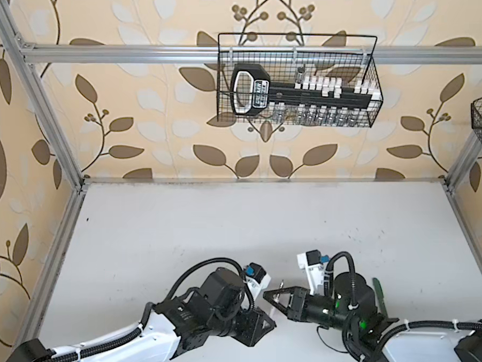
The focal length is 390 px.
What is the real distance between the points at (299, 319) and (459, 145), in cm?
78.5
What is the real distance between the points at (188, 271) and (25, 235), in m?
0.506
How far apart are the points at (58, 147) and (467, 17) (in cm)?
110.2
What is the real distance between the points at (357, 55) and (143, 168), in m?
0.696
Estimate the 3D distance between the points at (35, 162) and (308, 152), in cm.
76.5
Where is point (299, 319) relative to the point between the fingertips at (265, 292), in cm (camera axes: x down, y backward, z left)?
3.6, 8.5, -6.0
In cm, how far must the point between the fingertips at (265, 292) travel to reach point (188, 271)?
17.6
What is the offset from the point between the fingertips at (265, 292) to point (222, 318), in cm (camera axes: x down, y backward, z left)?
1.5, 16.6, 8.4
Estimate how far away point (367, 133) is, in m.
1.128
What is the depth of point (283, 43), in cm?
92.8
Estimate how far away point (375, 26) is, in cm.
89.3
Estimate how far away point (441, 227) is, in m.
1.112
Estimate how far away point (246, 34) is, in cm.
91.1
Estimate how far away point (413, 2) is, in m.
0.857
